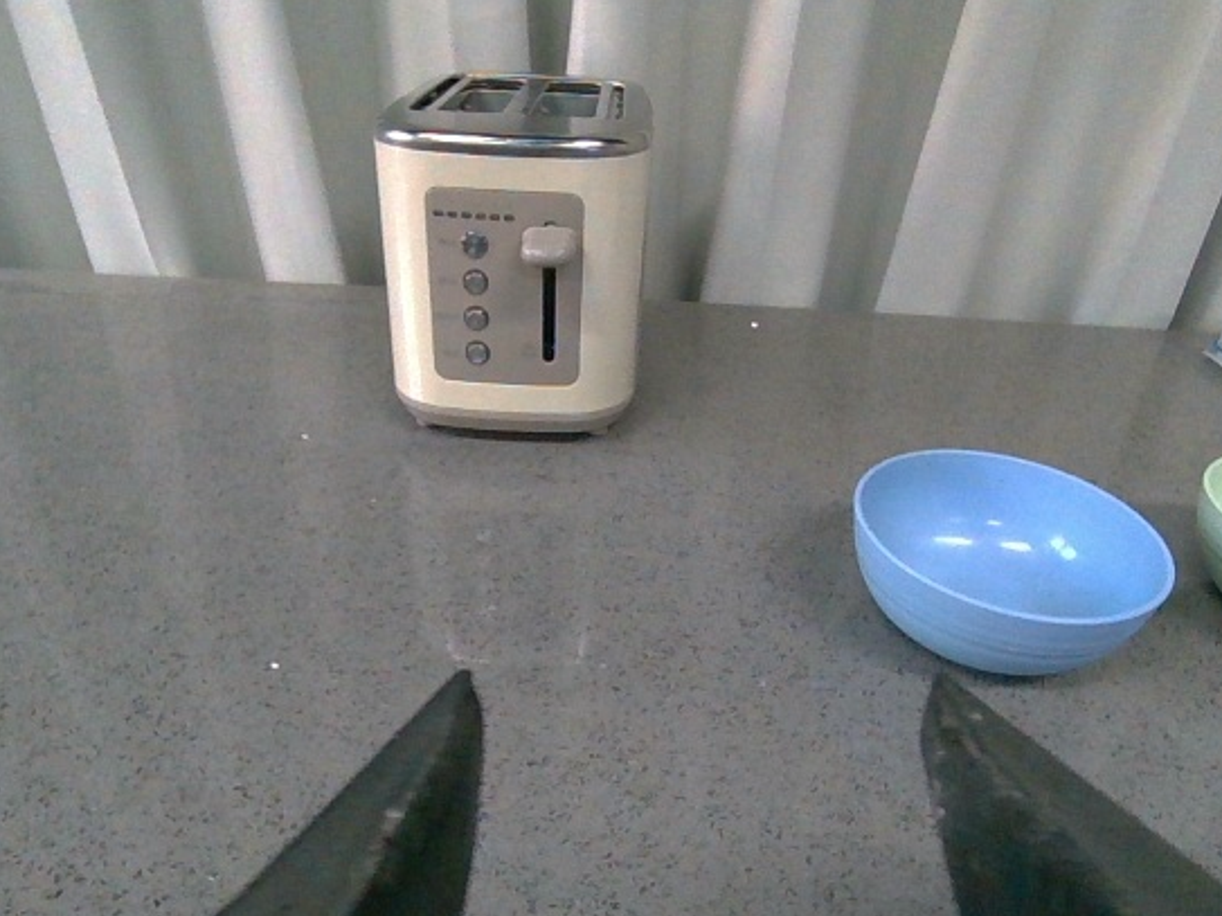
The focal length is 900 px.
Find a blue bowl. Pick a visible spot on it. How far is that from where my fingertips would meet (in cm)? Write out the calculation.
Where the fingertips would meet: at (685, 704), depth ≈ 10.2 cm
Blue bowl: at (1000, 559), depth ≈ 44.0 cm
Forward = object depth - fingertip depth = 44.0 - 10.2 = 33.8 cm
Right of the fingertips ≈ 18.4 cm
Down from the fingertips ≈ 0.0 cm
Distance = sqrt(forward^2 + right^2 + down^2) = sqrt(33.8^2 + 18.4^2 + 0.0^2) = 38.5 cm
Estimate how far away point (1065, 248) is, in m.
0.758
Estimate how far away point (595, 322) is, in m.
0.502
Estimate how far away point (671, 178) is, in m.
0.741
